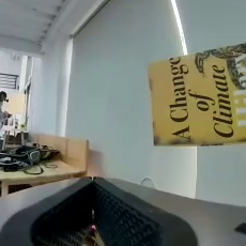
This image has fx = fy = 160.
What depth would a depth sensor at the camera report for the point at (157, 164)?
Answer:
1.13 m.
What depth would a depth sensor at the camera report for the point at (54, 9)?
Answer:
1.85 m.
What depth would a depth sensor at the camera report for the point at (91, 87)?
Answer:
1.74 m.
